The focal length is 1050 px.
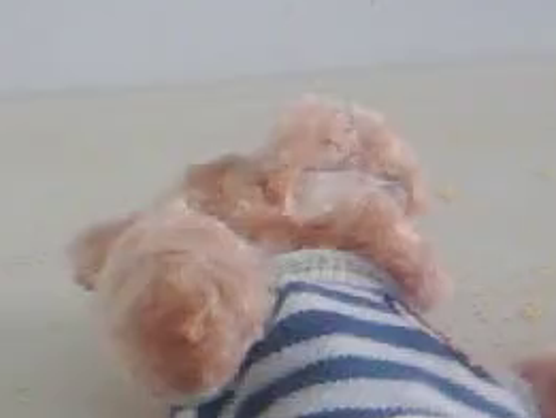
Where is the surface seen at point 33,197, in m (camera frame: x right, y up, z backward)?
(-0.131, 0.006, -0.558)

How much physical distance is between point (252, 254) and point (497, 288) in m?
0.22

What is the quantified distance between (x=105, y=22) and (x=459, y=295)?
12.58 inches

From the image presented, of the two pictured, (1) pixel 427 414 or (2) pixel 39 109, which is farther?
(2) pixel 39 109

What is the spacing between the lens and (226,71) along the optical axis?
69.6cm

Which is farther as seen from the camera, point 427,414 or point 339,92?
point 339,92

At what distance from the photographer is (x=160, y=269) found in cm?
25.1

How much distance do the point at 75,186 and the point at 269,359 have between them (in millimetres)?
313

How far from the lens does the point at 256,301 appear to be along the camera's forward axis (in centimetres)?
26.6

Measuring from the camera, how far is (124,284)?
25.7 centimetres

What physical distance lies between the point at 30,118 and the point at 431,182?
0.25m

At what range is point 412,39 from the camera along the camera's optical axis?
70.0 centimetres

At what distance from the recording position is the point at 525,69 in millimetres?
678

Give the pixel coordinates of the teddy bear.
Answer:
(371,372)

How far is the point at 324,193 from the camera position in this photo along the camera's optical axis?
0.35 meters

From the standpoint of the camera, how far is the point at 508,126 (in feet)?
1.99

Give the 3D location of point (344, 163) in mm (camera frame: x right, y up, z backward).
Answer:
(23, 16, -364)
